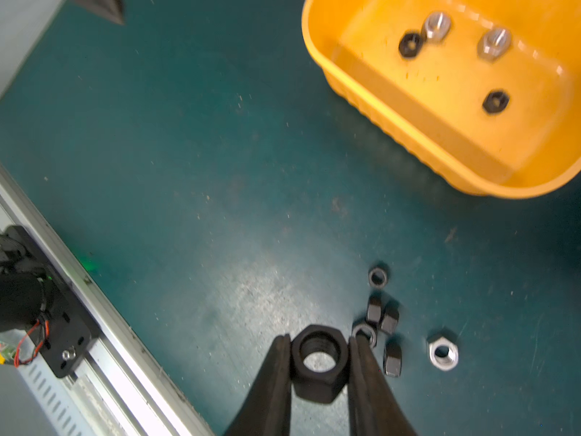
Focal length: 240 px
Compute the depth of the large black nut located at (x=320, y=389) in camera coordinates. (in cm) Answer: The camera is 7.9 centimeters from the large black nut located at (x=320, y=389).
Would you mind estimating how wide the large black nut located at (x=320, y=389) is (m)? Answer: Around 0.018 meters, I'd say.
